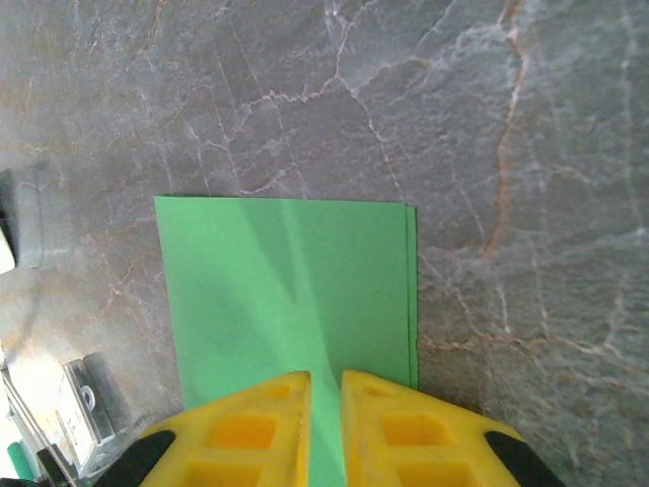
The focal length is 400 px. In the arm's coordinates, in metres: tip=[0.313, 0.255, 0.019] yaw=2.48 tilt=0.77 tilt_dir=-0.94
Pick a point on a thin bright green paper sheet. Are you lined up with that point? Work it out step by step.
Thin bright green paper sheet: at (282, 286)
Where the gripper would land, going straight down: (335, 386)
Error right in the picture ≈ -0.017 m
Error up in the picture ≈ 0.021 m
Picture right, in the arm's axes = (cos(yaw), sin(yaw)) = (cos(2.48), sin(2.48)) = (-0.789, 0.614)
Picture up, in the arm's axes = (-sin(yaw), cos(yaw)) = (-0.614, -0.789)
Move = error right × picture right + error up × picture up = -0.017 × (-0.789, 0.614) + 0.021 × (-0.614, -0.789) = (0.001, -0.027) m
New position = tip + move = (0.313, 0.255) + (0.001, -0.027) = (0.314, 0.228) m
Length of the move = √(0.001² + (-0.027)²) = 0.027 m
Lined up (within 0.02 m)? 0.027 ≥ 0.02, so no
